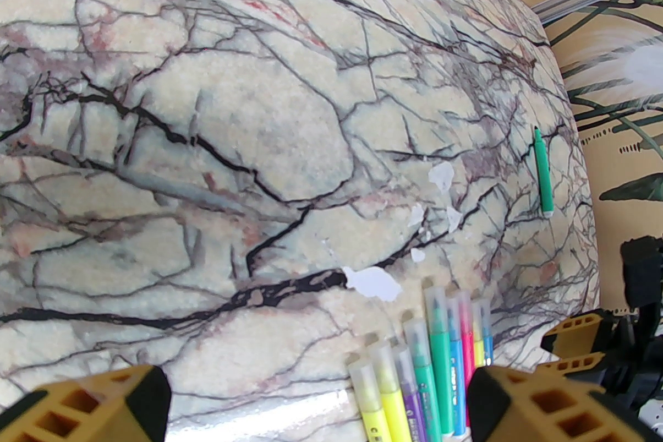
<question>Please tell me if, in the camera image, the end effector must shift up or down to be aimed at the pens @ 429,389.</question>
<answer>Down</answer>
<question>How far ahead of the fingertips is the pens @ 429,389, measured along the gripper's pointing direction?</question>
<answer>0.084 meters</answer>
<question>For alignment with the pens @ 429,389, is a rightward move of the end effector required?</question>
<answer>Yes</answer>
